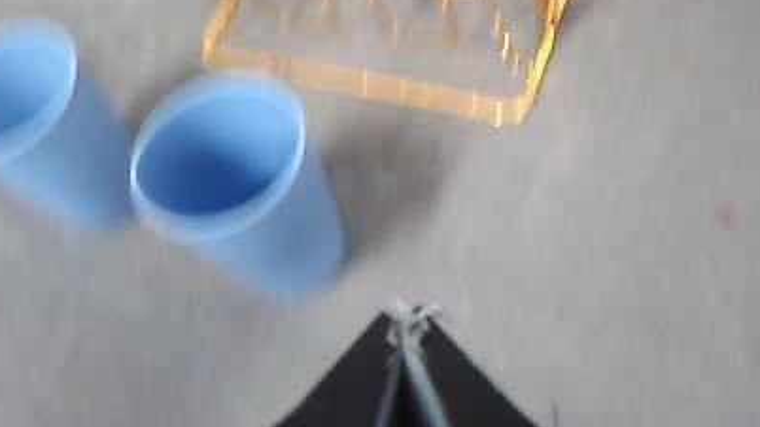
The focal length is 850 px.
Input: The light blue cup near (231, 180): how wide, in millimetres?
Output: I'd say 78 mm.
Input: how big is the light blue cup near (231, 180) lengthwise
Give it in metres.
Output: Maybe 0.110 m.
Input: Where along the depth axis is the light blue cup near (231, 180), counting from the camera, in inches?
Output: It's about 17.8 in away.
